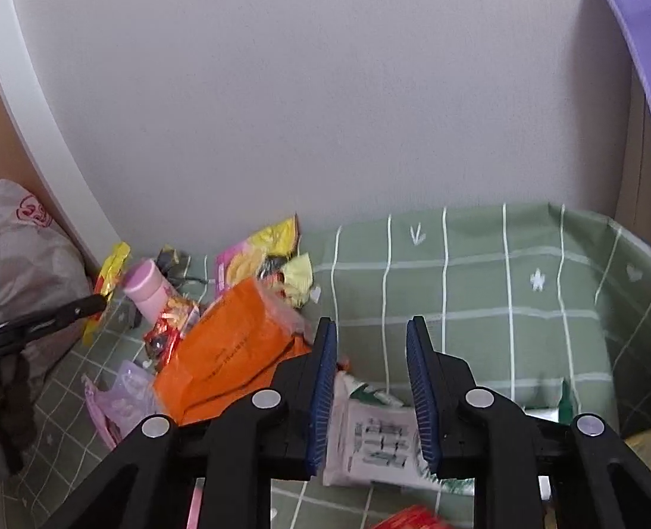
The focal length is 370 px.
How far is the surface at (572, 173) from where the picture was taken in millimetres? No need to be exact. Don't use digits.
Answer:
Two hundred thirty-two millimetres.
If I'm looking through this camera, how far away is the surface at (605, 143) in millimetres? No need to be exact. Don't use digits.
Answer:
Two hundred three millimetres.
I want the depth gap: how far behind the surface at (397, 88) is the surface at (52, 211) in millimetres? No need to be exact. Don't use digits.
Answer:
One hundred seventy-nine millimetres.
Would you say the surface at (81, 348) sits under 800 millimetres away from the camera?
Answer:
Yes.
I'd like the distance from the camera to the surface at (343, 203). In millimetres, please. No need to be exact. Don't use digits.
Answer:
Three hundred twenty-nine millimetres.
Depth estimate for the surface at (539, 292), please. In millimetres, please. No need to be exact. Don't use digits.
Answer:
Two hundred twenty-nine millimetres.
